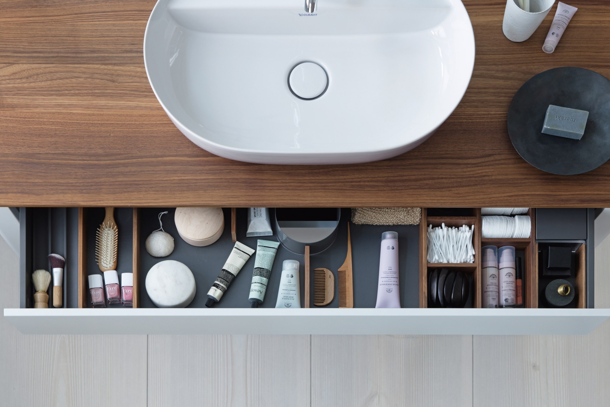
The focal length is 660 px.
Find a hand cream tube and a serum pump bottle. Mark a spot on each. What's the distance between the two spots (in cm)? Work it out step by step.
Hand cream tube: pixel (388, 272), depth ≈ 130.0 cm
Serum pump bottle: pixel (507, 277), depth ≈ 129.3 cm
Difference in the image plane ≈ 23.3 cm
Depth difference = 130.0 - 129.3 = 0.7 cm
Straight-line distance = √(difference in the image plane² + depth difference²) = √(23.3² + 0.7²) = 23.3 cm
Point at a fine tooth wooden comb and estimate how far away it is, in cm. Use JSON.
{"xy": [346, 278], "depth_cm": 133.9}
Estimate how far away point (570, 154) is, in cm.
114.4
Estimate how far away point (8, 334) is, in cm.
168.8
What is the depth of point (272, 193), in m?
1.159
